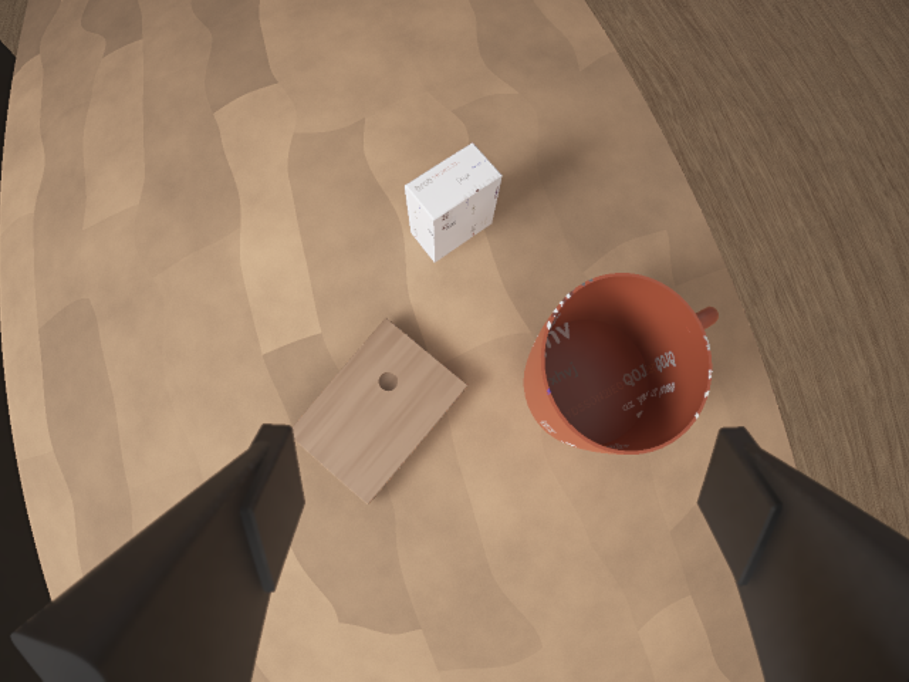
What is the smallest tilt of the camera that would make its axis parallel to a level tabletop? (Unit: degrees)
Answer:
79°
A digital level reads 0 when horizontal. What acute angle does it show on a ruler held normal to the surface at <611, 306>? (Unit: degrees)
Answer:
3°
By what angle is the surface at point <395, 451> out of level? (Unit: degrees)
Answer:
0°
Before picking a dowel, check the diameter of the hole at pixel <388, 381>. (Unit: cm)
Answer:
1 cm
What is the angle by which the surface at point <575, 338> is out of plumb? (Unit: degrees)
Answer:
90°
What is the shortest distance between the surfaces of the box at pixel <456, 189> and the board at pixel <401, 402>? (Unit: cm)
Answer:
5 cm
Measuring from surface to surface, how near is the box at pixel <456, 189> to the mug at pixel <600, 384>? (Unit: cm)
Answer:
7 cm
